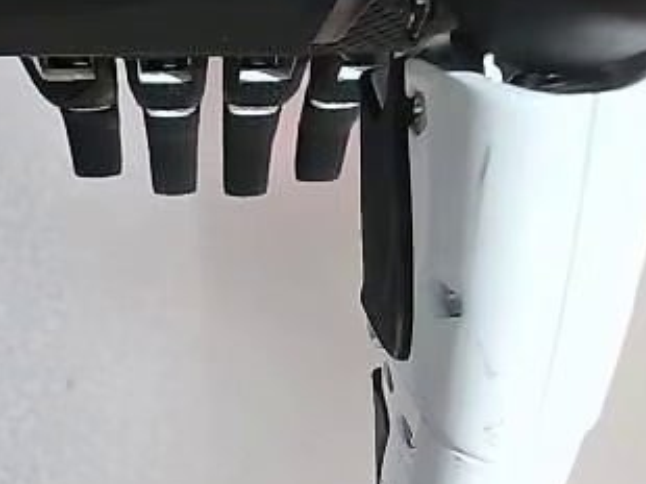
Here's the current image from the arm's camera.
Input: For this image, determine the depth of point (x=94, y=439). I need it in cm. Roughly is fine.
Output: 61 cm.
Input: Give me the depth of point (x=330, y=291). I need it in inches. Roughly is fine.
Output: 35 in.
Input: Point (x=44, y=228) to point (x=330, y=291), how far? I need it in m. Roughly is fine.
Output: 0.42 m.
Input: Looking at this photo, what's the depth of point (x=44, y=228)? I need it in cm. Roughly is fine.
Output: 56 cm.
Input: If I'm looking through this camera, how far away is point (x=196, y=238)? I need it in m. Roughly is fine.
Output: 0.70 m.
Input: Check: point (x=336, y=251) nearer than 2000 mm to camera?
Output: Yes.
